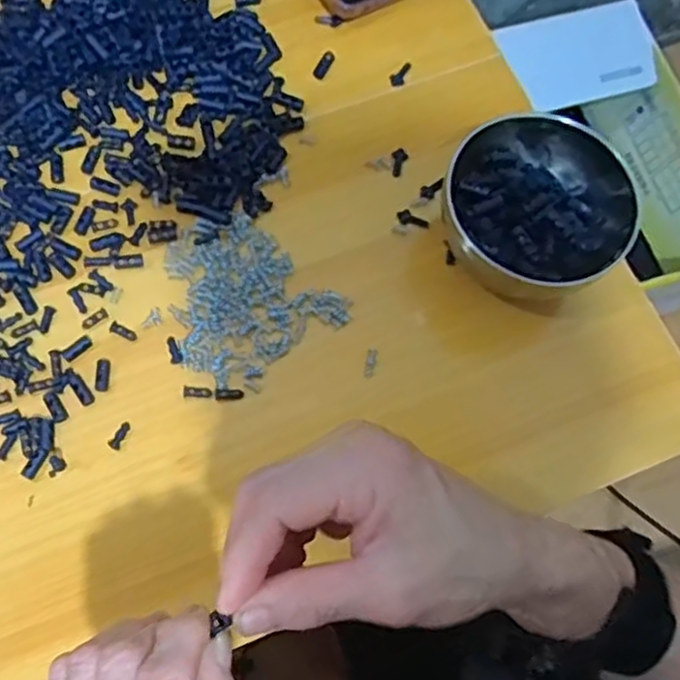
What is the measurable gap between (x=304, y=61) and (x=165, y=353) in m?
0.236

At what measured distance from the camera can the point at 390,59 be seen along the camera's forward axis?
0.535 metres

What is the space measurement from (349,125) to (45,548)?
33.7cm

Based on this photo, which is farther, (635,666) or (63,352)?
(63,352)

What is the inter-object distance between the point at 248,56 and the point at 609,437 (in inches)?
13.49

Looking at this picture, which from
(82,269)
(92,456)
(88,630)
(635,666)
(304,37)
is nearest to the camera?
(635,666)

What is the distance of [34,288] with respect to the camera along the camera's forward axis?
427 millimetres

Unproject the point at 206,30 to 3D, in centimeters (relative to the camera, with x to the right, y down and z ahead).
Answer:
(-9.3, -20.4, 50.8)

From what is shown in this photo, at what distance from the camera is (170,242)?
45.2 cm

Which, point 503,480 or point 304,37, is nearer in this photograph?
point 503,480

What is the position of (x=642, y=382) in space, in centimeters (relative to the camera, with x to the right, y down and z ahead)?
(17.8, 2.9, 45.1)

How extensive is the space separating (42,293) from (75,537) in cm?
15.2

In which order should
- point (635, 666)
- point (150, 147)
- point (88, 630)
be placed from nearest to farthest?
point (635, 666), point (88, 630), point (150, 147)

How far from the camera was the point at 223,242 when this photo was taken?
0.455 meters

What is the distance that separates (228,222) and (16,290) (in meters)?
0.138

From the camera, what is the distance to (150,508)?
38.7 cm

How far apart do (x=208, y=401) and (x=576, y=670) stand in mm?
238

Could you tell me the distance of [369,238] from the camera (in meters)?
0.480

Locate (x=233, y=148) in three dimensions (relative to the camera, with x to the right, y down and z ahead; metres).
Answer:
(-0.072, -0.122, 0.483)

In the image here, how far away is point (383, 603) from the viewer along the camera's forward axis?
0.795 feet

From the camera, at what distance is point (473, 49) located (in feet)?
1.793

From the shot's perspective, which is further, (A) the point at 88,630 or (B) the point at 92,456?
(B) the point at 92,456

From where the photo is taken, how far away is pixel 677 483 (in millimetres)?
983
